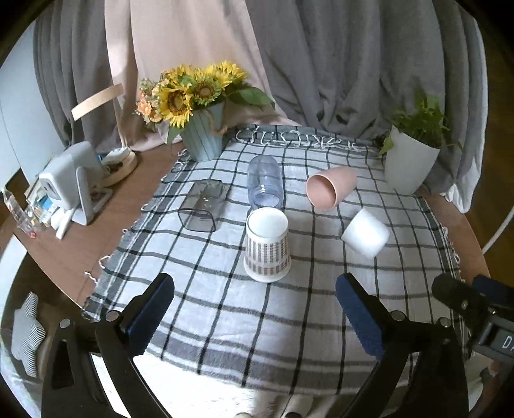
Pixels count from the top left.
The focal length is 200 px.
Reading the photo as a north-up map, which of the pink cup at (340, 185) or the patterned cup at (266, 257) would you reach first when walking in from its northern edge?
Answer:
The pink cup.
If the patterned cup at (266, 257) and the white potted green plant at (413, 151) traded places, would the white potted green plant then be on the left or right of the patterned cup at (266, 257) in the photo?
Answer:
Left.
To check whether a tray fits between them, you run a ruler from the white potted green plant toward the patterned cup at (266, 257). Which way in the picture does it point, left or right?
Answer:
Left.
If a banner gradually covered the image from the top down, which of the patterned cup at (266, 257) or the white potted green plant would be hidden first?
Answer:
The white potted green plant.
